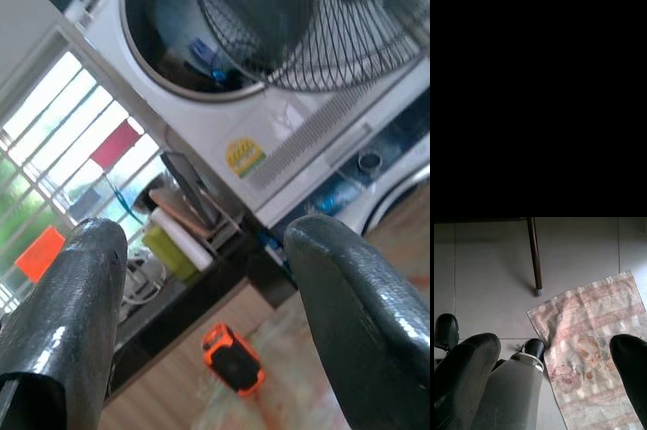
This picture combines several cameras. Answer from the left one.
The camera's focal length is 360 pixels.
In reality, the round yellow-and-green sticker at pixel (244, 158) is 9 cm wide.
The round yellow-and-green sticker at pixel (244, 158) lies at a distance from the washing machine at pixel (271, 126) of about 10 cm.
